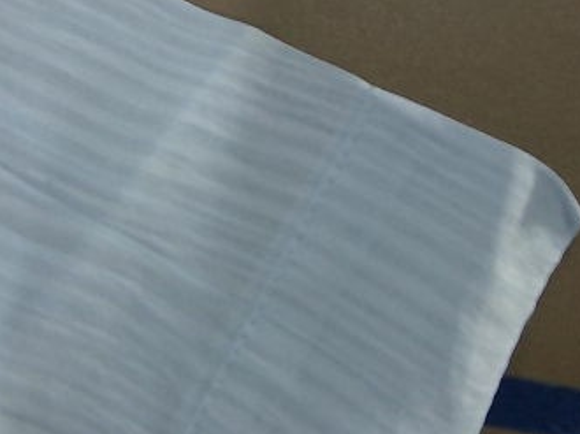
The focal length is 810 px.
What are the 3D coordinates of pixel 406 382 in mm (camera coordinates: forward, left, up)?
(158, -22, -31)

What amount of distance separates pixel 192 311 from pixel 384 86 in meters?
0.058

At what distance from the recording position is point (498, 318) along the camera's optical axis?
0.158 metres

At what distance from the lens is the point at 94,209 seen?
0.163 metres

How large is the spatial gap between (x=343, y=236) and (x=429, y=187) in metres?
0.019

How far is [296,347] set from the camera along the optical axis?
6.30 inches

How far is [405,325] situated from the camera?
15.9 cm

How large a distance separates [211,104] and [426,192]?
4.6 cm

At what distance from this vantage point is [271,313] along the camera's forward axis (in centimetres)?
16.1

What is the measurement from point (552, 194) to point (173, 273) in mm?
76

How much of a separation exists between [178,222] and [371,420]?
5.3 cm

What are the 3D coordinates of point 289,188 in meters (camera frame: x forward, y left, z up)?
(0.161, 0.000, 0.006)

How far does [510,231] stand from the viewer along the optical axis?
0.158 m

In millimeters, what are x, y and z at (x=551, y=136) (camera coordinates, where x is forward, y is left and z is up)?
(157, -51, 16)

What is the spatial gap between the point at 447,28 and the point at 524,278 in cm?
5.1

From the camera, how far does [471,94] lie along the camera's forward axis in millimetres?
158

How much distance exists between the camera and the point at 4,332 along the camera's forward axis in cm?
16.4

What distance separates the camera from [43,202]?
164mm
